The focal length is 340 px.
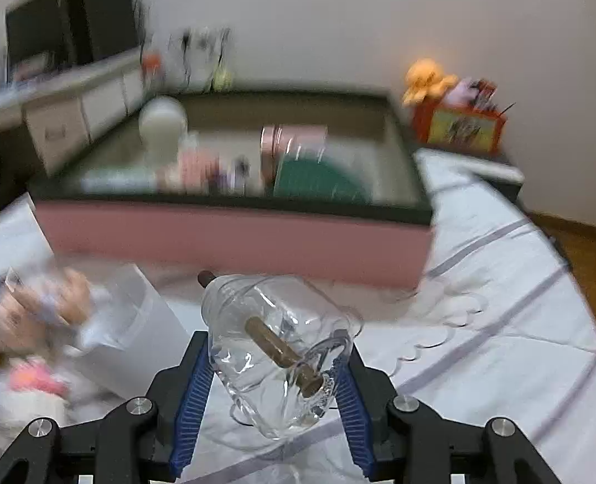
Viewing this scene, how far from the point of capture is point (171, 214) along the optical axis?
18.5cm

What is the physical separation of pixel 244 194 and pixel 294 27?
1.205m

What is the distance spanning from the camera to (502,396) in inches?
5.36

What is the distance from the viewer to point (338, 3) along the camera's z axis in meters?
1.012

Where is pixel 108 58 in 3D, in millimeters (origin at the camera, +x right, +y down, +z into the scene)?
(-675, -688, 978)

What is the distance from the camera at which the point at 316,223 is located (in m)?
0.176

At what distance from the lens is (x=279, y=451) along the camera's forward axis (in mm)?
124

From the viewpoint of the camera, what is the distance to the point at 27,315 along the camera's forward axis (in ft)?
0.463

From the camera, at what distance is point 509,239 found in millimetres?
231

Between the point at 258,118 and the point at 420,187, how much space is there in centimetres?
23.6

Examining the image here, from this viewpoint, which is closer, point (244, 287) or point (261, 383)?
point (261, 383)

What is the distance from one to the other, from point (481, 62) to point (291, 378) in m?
1.397

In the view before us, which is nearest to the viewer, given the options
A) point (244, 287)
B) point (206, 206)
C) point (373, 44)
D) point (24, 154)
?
point (244, 287)

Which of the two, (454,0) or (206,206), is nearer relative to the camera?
(206,206)

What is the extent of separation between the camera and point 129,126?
31.1cm

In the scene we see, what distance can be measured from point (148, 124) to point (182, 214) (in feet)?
0.426

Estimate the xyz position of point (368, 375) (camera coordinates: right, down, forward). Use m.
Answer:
(0.021, 0.038, 0.091)

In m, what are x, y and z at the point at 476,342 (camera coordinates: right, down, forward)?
(0.099, 0.053, 0.163)

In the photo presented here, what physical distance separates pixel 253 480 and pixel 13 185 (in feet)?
7.716

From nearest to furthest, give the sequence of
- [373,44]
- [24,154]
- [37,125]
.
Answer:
[37,125]
[373,44]
[24,154]

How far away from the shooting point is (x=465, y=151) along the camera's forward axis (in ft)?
3.533

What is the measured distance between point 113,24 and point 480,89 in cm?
138.8
